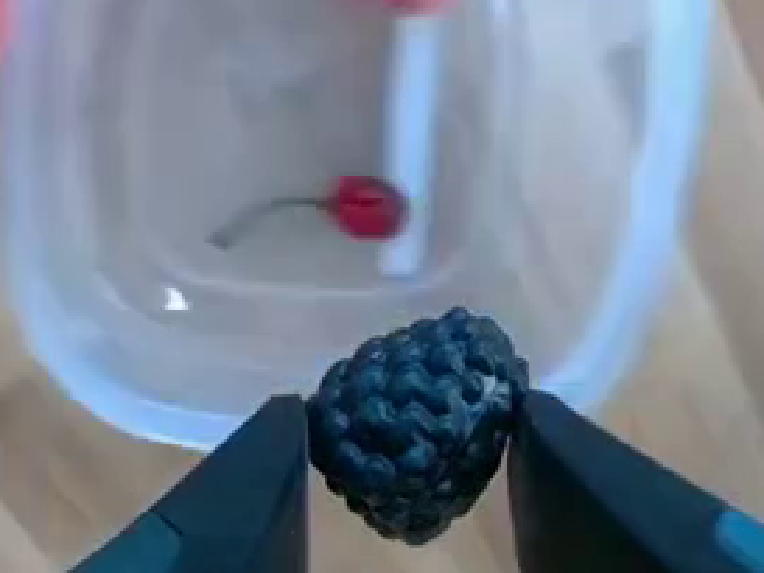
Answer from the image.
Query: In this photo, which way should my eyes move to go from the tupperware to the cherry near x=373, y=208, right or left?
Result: right
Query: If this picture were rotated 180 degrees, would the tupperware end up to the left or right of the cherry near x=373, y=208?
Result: right
